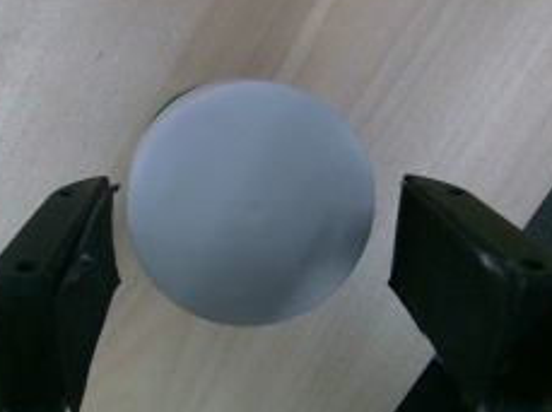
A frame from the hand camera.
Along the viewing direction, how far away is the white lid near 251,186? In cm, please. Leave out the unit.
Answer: 8.9
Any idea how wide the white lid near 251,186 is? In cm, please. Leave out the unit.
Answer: 4.3
